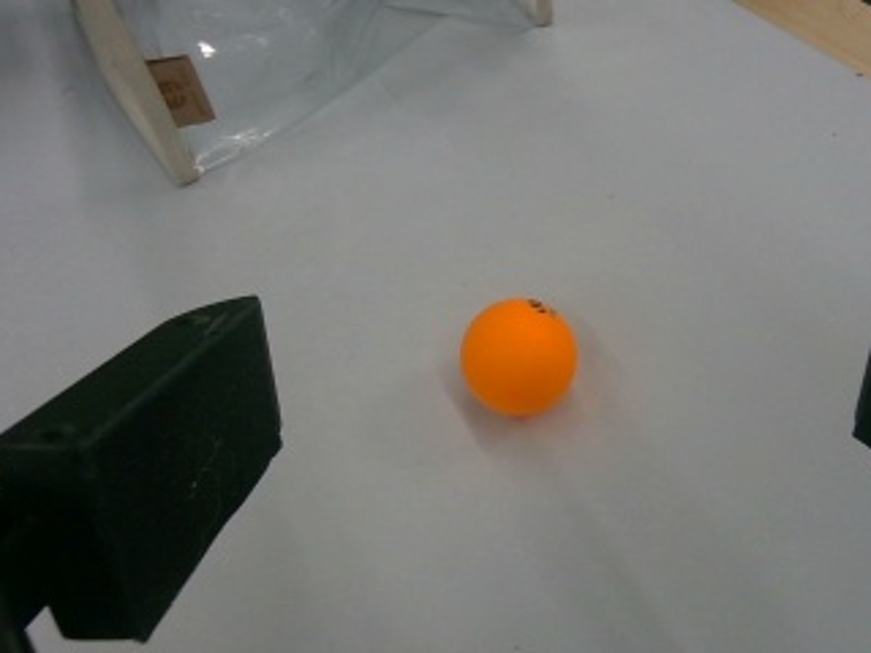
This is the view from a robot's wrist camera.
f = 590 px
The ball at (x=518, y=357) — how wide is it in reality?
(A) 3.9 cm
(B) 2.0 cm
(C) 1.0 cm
(A) 3.9 cm
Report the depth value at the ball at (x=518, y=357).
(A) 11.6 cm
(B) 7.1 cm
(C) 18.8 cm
(C) 18.8 cm
